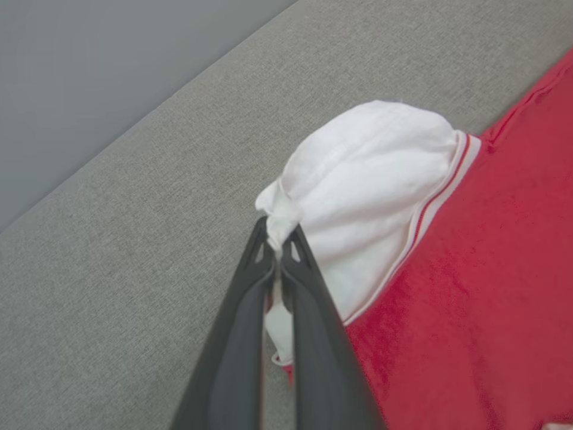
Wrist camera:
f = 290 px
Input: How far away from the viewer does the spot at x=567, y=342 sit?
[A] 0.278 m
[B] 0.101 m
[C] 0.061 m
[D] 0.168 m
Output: D
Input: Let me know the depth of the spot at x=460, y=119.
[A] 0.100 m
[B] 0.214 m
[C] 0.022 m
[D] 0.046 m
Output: B
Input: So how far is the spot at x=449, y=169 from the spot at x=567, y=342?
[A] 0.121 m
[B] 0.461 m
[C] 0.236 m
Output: A
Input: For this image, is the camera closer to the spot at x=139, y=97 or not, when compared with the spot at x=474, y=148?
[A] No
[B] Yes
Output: A
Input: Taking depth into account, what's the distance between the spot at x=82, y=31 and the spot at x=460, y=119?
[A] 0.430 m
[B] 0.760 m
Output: A
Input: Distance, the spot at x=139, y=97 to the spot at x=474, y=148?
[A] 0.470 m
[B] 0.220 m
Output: A
